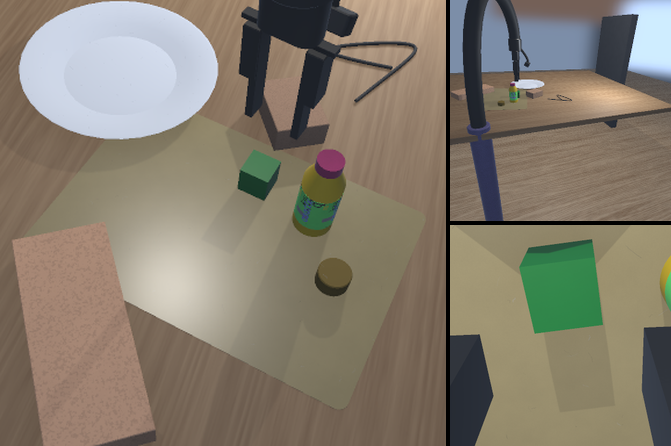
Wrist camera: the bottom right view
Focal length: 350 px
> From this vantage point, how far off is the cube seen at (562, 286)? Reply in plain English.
The cube seen at (562, 286) appears at a camera distance of 17 cm.
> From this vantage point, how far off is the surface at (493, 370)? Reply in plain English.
The surface at (493, 370) appears at a camera distance of 24 cm.
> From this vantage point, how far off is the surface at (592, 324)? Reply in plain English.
The surface at (592, 324) appears at a camera distance of 18 cm.
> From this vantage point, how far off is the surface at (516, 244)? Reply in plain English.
The surface at (516, 244) appears at a camera distance of 20 cm.
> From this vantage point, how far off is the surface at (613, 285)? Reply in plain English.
The surface at (613, 285) appears at a camera distance of 21 cm.
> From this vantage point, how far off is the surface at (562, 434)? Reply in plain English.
The surface at (562, 434) appears at a camera distance of 27 cm.
